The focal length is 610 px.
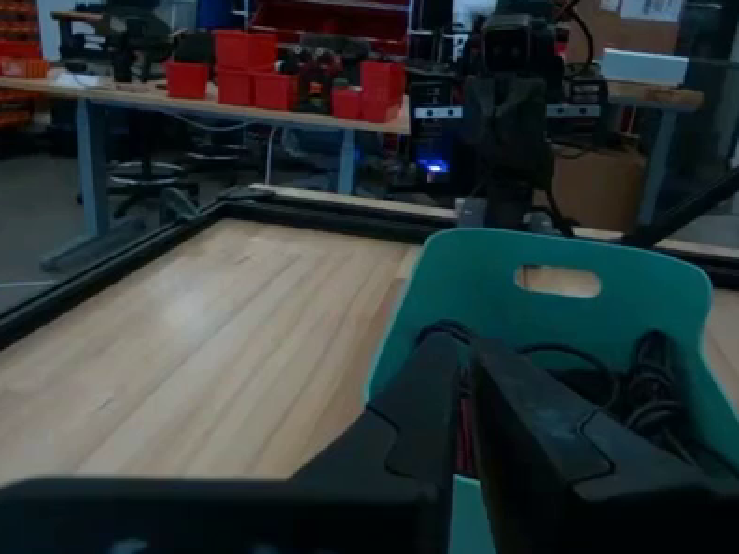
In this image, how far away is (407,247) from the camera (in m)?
0.746

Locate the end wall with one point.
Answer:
[564,277]

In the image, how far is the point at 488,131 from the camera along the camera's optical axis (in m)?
0.532

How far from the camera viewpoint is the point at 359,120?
2.307 meters

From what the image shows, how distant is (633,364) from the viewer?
394 millimetres

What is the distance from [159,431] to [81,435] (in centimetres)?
4.4

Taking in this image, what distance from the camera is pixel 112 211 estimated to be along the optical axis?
3.345 meters

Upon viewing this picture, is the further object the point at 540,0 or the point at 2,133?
the point at 2,133

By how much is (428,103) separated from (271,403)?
32.4cm

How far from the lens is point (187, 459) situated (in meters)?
0.356

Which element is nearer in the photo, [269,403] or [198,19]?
[269,403]

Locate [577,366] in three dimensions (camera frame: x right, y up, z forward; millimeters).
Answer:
(155, -67, 439)

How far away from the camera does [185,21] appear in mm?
3524

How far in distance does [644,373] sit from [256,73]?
2227 millimetres

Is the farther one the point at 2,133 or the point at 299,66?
the point at 2,133

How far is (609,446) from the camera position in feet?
0.211

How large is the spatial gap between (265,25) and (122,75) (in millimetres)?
1166

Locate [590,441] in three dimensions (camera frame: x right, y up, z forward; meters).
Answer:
(0.025, -0.018, 0.066)
